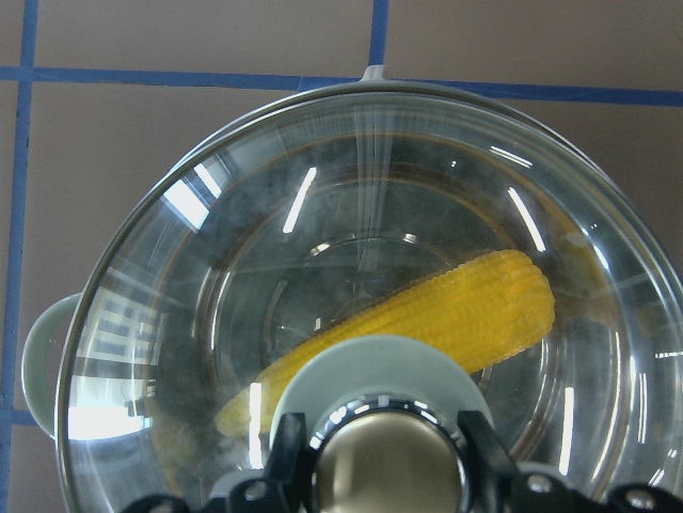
Operator: Not the pixel distance, the real one: how far is the spot at pixel (375, 461) from the spot at pixel (96, 107)? Tell me briefly.
Robot: approx 0.316 meters
Operator: Along the viewing direction, how far away is the spot at pixel (159, 419)? Answer in a sentence.
Robot: That's 0.226 meters.
Operator: Which is the closer of the two, the spot at pixel (402, 444) or the spot at pixel (96, 107)? Answer in a sentence.
Robot: That would be the spot at pixel (402, 444).
Operator: How much distance lies between the spot at pixel (580, 63) and the spot at pixel (163, 143), point to point? Tell me briefly.
Robot: About 0.282 meters.
Operator: Give me the depth of the spot at pixel (163, 143). Answer in a sentence.
Robot: That's 0.335 meters.
Operator: How far off is the spot at pixel (580, 63) from whoever took this picture? Tell me briefly.
Robot: Roughly 0.322 meters.
Operator: I'd like the distance from the camera to the spot at pixel (375, 461). Tell me briefly.
Robot: 0.130 meters.
